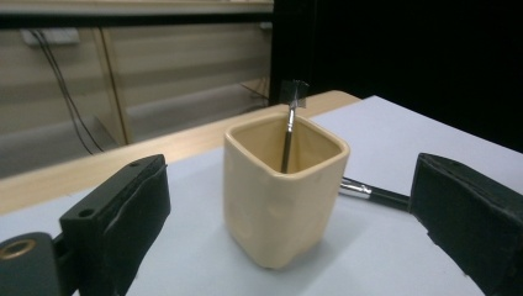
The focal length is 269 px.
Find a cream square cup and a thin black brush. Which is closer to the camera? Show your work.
Cream square cup: at (284, 190), depth ≈ 17.6 cm
Thin black brush: at (291, 121), depth ≈ 24.3 cm
Comparison: 17.6 < 24.3
Answer: cream square cup
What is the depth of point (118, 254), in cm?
6.4
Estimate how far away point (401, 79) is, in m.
1.03
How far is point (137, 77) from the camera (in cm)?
132.4
